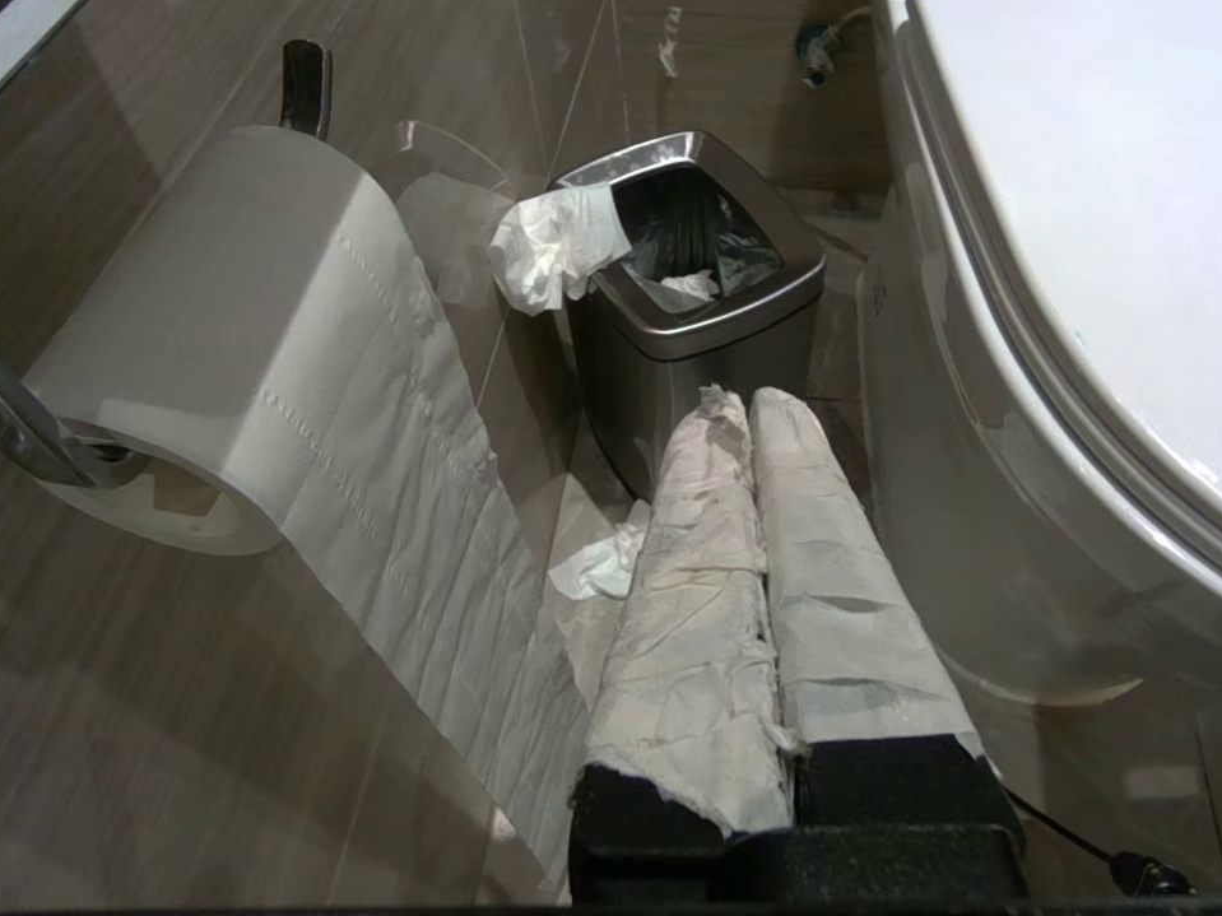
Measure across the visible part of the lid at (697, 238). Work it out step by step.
Physical size ≈ 17.1 cm
Edges: (603, 270), (791, 208)
Size in pixels = √((791 - 603)² + (270 - 208)²) = 198 px
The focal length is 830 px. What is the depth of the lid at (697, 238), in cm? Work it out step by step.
Depth = focal length · physical size / size in pixels = 830 · 17.1 / 198 = 71.7 cm
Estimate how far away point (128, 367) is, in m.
0.179
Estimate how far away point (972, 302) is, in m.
0.467
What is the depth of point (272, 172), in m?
0.213
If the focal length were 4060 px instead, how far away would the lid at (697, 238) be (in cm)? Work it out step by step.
Depth = focal length · physical size / size in pixels = 4060 · 17.1 / 198 = 350.6 cm
